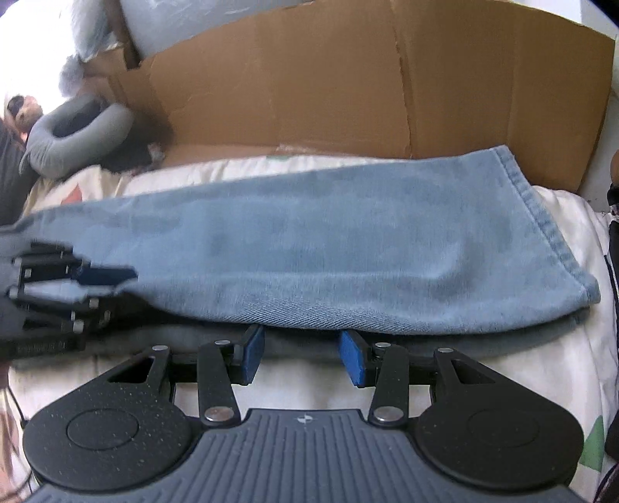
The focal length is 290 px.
How far from the camera would you say the point at 243,57 is, in centimetres?
Answer: 33.4 centimetres
Could you estimate how far the point at 194,71 is from the camera, in centimetres?
Answer: 39.2 centimetres
Would you say the point at 146,182 sits under 20 centimetres away from the camera? (yes/no)
Answer: no
Depth to the point at 354,177, please. (in centimetres)
Answer: 29.8 centimetres
